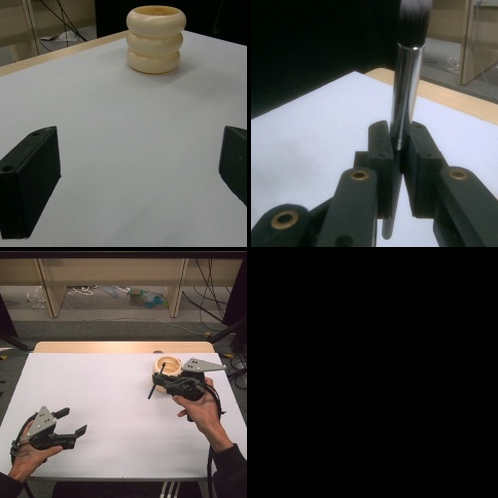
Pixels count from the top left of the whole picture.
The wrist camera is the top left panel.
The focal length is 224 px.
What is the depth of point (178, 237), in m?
0.184
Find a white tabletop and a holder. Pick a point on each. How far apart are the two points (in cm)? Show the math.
White tabletop: pixel (121, 134), depth ≈ 28.4 cm
Holder: pixel (155, 39), depth ≈ 37.1 cm
Offset in the image plane ≈ 16.4 cm
Depth offset = 37.1 - 28.4 = 8.7 cm
Total distance = √(offset in the image plane² + depth offset²) = √(16.4² + 8.7²) = 18.6 cm
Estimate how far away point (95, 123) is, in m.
0.301
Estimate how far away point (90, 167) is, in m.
0.242
